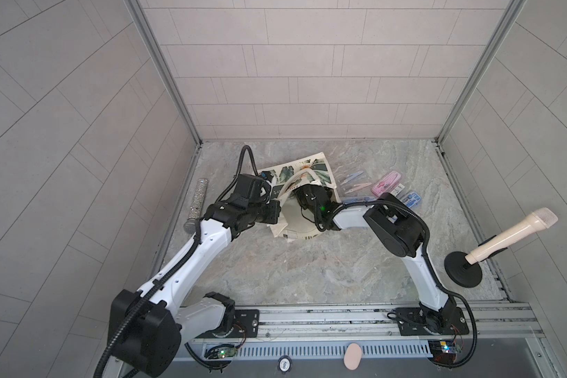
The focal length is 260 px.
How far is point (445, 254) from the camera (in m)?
0.867
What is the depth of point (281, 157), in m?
1.135
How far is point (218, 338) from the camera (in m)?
0.698
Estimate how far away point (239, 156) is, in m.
0.629
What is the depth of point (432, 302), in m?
0.624
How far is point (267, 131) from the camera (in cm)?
122.2
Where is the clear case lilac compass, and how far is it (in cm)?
(349, 177), 106.5 cm
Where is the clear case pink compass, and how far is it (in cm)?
(356, 187), 103.4 cm
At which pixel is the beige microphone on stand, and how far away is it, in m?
(545, 218), 0.609 m
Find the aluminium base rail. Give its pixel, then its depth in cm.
(318, 333), 72.3 cm
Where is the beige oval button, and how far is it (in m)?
(353, 353), 0.675 m
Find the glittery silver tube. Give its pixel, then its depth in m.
(199, 194), 0.972 m
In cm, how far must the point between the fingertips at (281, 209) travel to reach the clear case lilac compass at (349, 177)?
37.2
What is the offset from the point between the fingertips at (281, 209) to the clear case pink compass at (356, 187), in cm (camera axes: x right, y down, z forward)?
28.0, -4.8, 22.6
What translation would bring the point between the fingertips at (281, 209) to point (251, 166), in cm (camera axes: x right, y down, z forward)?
-7.1, -14.0, -9.6
